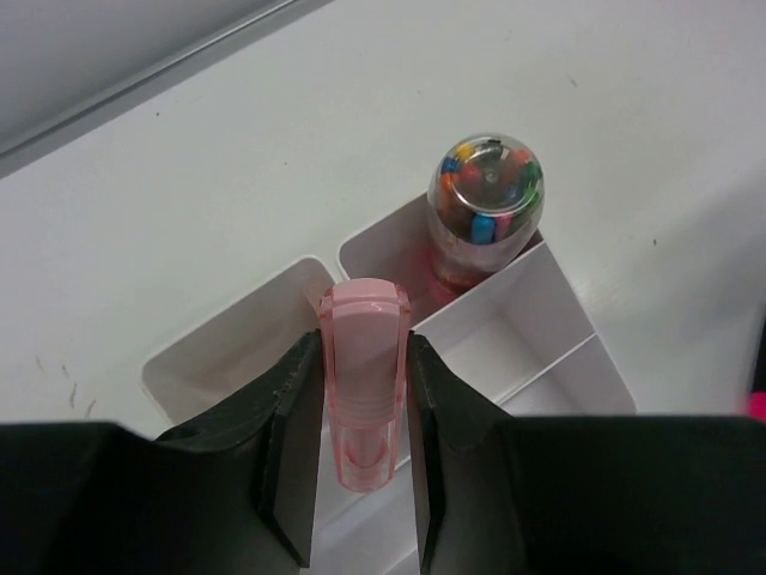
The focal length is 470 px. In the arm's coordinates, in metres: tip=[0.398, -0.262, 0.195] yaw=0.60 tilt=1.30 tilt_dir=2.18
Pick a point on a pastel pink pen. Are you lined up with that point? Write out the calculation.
Pastel pink pen: pixel (363, 381)
Spot straight below the gripper: (366, 346)
Error right in the image: about -0.001 m
Error up in the image: about -0.012 m
Image right, in the arm's axes = (cos(yaw), sin(yaw)) = (cos(0.60), sin(0.60)) = (0.825, 0.565)
Image up, in the arm's axes = (-sin(yaw), cos(yaw)) = (-0.565, 0.825)
Move = error right * image right + error up * image up = -0.001 * (0.825, 0.565) + (-0.012) * (-0.565, 0.825) = (0.006, -0.010) m
New position = tip + move = (0.398, -0.262) + (0.006, -0.010) = (0.404, -0.272) m
Length of the move = sqrt(0.006^2 + (-0.010)^2) = 0.012 m
Lined up (within 0.02 m)? 0.012 < 0.02, so yes
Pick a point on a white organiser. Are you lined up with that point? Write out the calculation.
White organiser: pixel (563, 306)
Spot straight below the gripper: (366, 346)
Error right in the image: about 0.096 m
Error up in the image: about 0.050 m
Image right, in the arm's axes = (cos(yaw), sin(yaw)) = (cos(0.60), sin(0.60)) = (0.825, 0.565)
Image up, in the arm's axes = (-sin(yaw), cos(yaw)) = (-0.565, 0.825)
Move = error right * image right + error up * image up = 0.096 * (0.825, 0.565) + 0.050 * (-0.565, 0.825) = (0.051, 0.095) m
New position = tip + move = (0.398, -0.262) + (0.051, 0.095) = (0.449, -0.167) m
Length of the move = sqrt(0.051^2 + 0.095^2) = 0.108 m
Lined up (within 0.02 m)? 0.108 >= 0.02, so no
